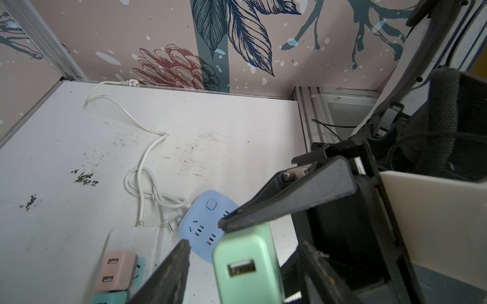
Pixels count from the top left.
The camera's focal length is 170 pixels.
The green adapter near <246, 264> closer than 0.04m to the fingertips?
yes
